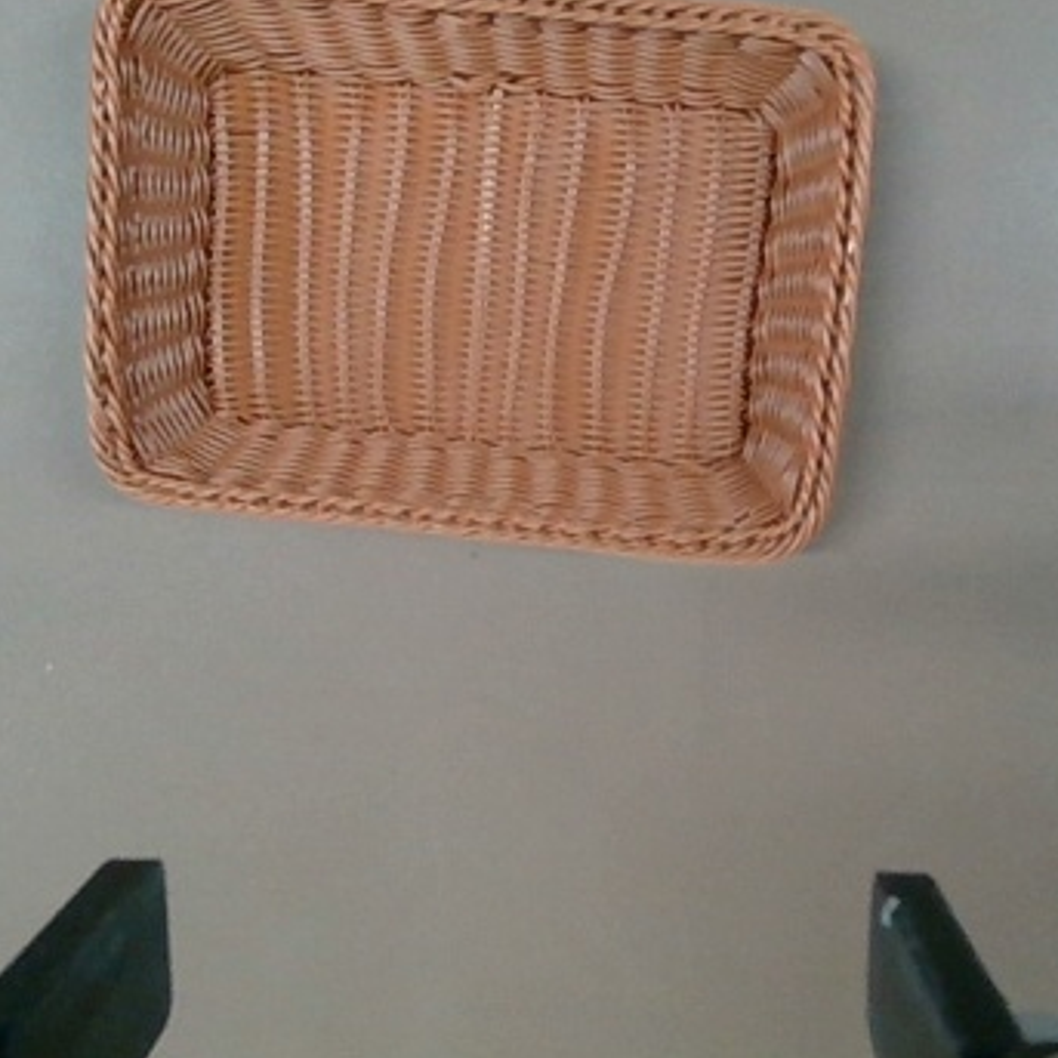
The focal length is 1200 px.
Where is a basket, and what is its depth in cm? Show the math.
Location: (485, 257)
Opposite edges: (91, 220), (853, 294)
Size in the image = sqrt((853 - 91)^2 + (294 - 220)^2) = 766 px
Physical size: about 34.6 cm
Depth = focal length * physical size / size in the image = 1200 * 34.6 / 766 = 54.2 cm
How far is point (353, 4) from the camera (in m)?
0.529
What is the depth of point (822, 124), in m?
0.540
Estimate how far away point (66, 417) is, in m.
0.614
